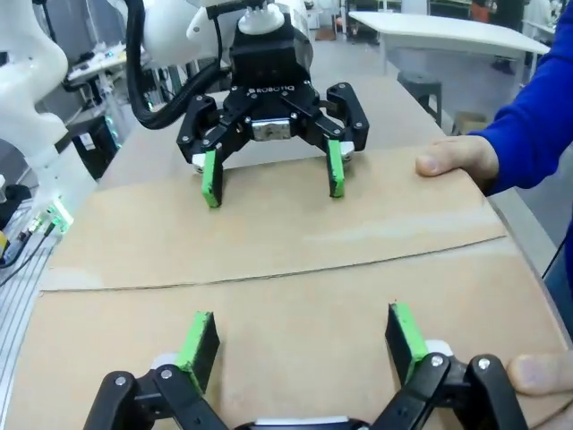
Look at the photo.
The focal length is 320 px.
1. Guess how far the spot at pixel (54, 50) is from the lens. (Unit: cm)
48.2 cm
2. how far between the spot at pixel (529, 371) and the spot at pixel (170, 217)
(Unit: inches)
10.0 in
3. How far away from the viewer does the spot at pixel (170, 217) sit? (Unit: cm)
23.7 cm
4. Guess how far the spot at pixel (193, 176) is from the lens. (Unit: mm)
273 mm
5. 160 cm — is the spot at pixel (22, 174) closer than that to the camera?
no
